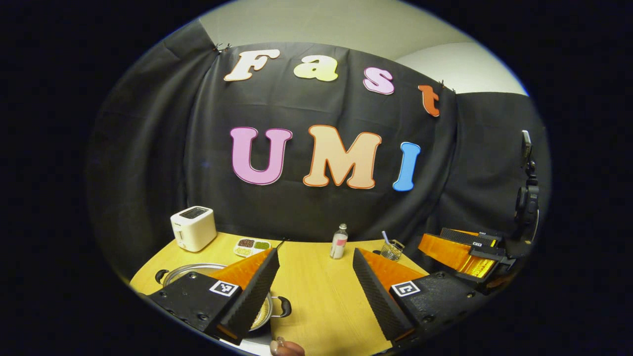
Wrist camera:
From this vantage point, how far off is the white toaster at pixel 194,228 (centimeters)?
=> 44.7
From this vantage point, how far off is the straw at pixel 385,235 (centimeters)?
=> 62.7
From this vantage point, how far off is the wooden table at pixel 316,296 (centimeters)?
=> 37.4
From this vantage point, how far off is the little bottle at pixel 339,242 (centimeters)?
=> 59.5
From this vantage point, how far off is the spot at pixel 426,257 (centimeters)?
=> 80.9
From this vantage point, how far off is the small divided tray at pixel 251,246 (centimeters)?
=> 60.1
